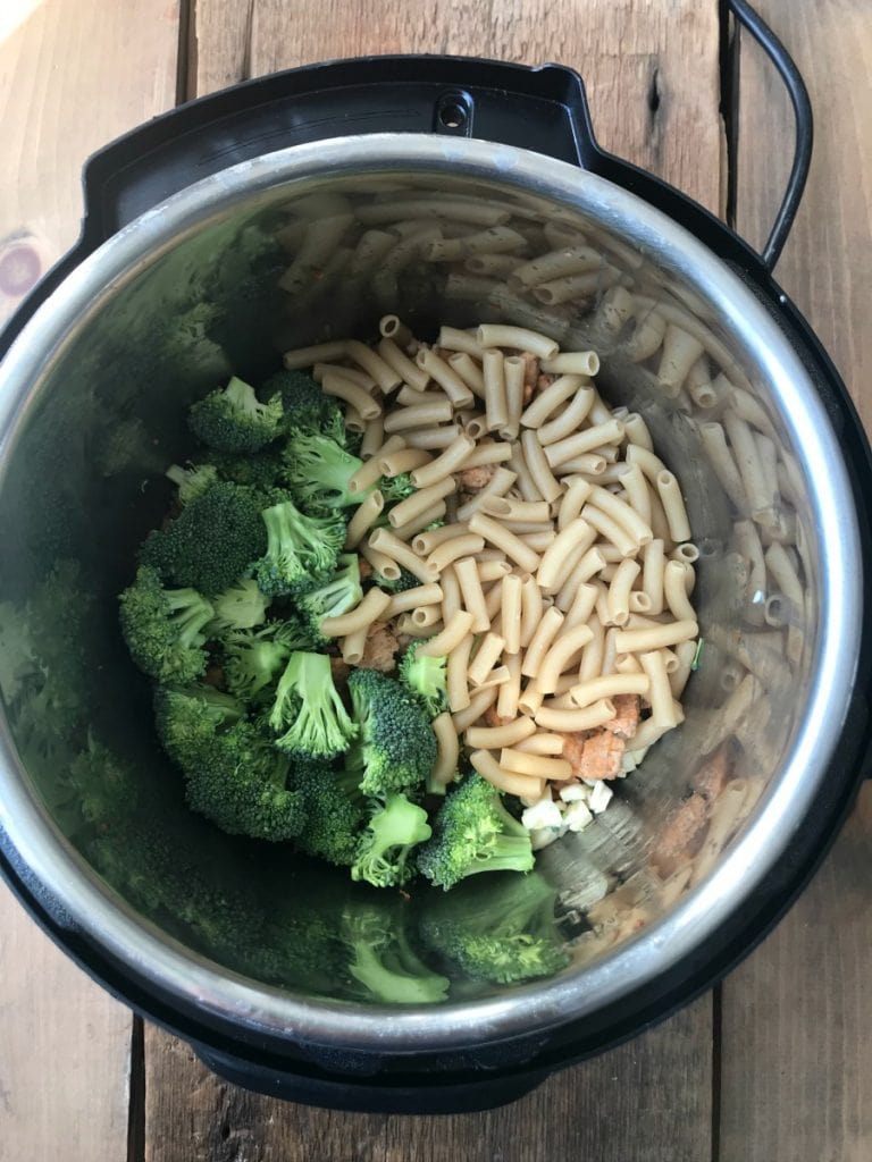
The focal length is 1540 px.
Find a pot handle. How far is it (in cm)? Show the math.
Location: (375, 1089)
Opposite edges: (196, 1054), (528, 1093)
Apparent span = sqrt((528 - 196)**2 + (1093 - 1054)**2) = 334 px
True span ~ 10.5 cm
Depth = focal length * true span / apparent span = 1540 * 10.5 / 334 = 48.4 cm
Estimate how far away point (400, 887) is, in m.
0.551
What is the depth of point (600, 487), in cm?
57.7
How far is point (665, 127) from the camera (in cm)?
57.7
